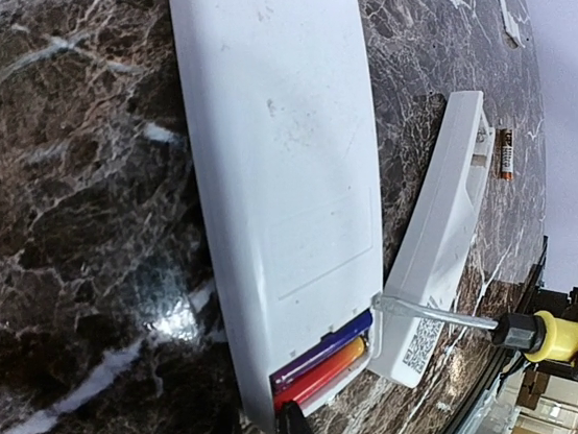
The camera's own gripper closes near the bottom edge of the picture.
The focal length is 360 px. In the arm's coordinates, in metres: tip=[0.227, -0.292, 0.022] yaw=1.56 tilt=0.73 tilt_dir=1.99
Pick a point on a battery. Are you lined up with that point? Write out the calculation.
Battery: at (506, 134)
Spot straight below the gripper: (239, 400)
Error right in the picture ≈ 0.269 m
Error up in the picture ≈ 0.106 m
Picture right, in the arm's axes = (cos(yaw), sin(yaw)) = (cos(1.56), sin(1.56)) = (0.011, 1.000)
Picture up, in the arm's axes = (-sin(yaw), cos(yaw)) = (-1.000, 0.011)
Move = error right × picture right + error up × picture up = 0.269 × (0.011, 1.000) + 0.106 × (-1.000, 0.011) = (-0.103, 0.270) m
New position = tip + move = (0.227, -0.292) + (-0.103, 0.270) = (0.124, -0.022) m
Length of the move = √((-0.103)² + 0.270²) = 0.289 m
Lined up (within 0.02 m)? 0.289 ≥ 0.02, so no
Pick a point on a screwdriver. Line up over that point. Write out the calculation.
Screwdriver: at (540, 335)
Spot straight below the gripper: (239, 400)
Error right in the picture ≈ 0.080 m
Error up in the picture ≈ 0.013 m
Picture right, in the arm's axes = (cos(yaw), sin(yaw)) = (cos(1.56), sin(1.56)) = (0.011, 1.000)
Picture up, in the arm's axes = (-sin(yaw), cos(yaw)) = (-1.000, 0.011)
Move = error right × picture right + error up × picture up = 0.080 × (0.011, 1.000) + 0.013 × (-1.000, 0.011) = (-0.012, 0.080) m
New position = tip + move = (0.227, -0.292) + (-0.012, 0.080) = (0.215, -0.212) m
Length of the move = √((-0.012)² + 0.080²) = 0.081 m
Already lined up (within 0.02 m)? 0.081 ≥ 0.02, so no
